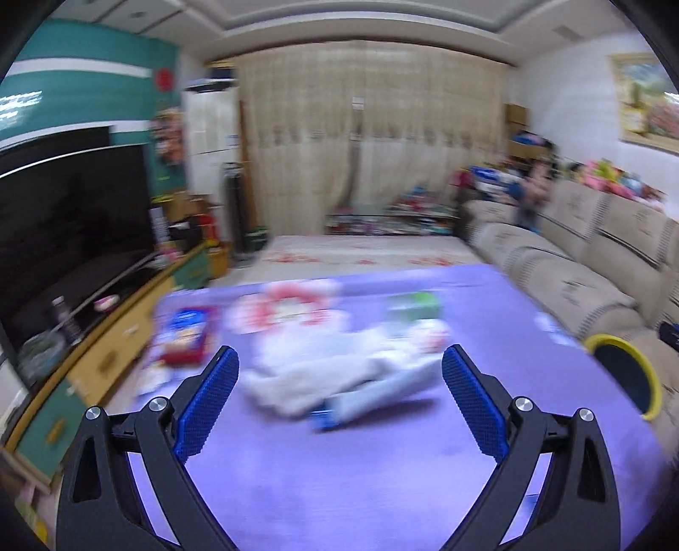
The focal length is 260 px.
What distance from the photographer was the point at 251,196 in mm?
2576

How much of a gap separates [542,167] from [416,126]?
1351 millimetres

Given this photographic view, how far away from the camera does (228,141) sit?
2.074 meters

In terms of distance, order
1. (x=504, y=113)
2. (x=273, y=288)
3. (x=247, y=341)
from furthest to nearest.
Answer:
(x=504, y=113)
(x=273, y=288)
(x=247, y=341)

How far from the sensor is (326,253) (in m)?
2.084

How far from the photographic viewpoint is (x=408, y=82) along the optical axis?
2.070m

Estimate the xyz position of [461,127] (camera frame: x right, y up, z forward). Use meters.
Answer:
(1.335, 1.635, 2.226)

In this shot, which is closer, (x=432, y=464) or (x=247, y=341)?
(x=432, y=464)

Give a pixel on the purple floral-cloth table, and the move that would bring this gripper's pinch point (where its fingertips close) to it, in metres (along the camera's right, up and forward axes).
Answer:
[382,487], offset (0.036, -0.127, 0.023)

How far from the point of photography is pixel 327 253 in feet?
6.835

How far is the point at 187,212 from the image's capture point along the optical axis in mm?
1800

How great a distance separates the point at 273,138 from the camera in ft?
7.918

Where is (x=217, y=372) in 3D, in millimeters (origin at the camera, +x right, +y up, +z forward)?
(-46, -36, 88)

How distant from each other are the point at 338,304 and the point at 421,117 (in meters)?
2.685

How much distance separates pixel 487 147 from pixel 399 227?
1457 millimetres

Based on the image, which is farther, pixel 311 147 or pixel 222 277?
pixel 311 147

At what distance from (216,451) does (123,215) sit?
5.840 feet

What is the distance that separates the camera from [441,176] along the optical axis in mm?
2511

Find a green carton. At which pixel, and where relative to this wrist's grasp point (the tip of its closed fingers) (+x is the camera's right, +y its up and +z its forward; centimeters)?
(416, 305), offset (9.6, 0.3, 17.7)
